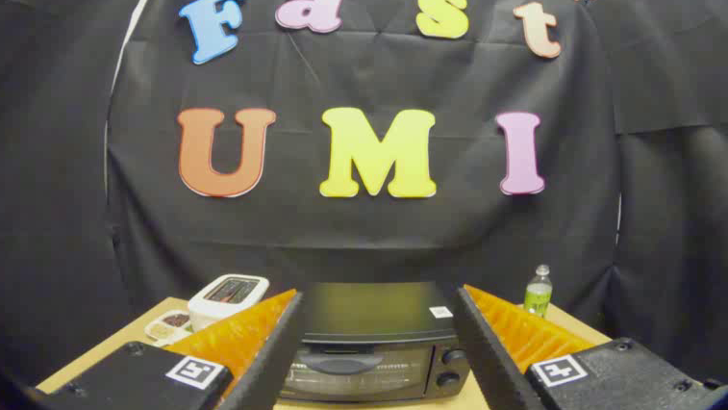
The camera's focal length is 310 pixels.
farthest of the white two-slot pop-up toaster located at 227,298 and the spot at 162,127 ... The spot at 162,127
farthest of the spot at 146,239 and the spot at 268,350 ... The spot at 146,239
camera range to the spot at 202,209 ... 82.9 cm
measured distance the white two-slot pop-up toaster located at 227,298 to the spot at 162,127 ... 67.4 cm
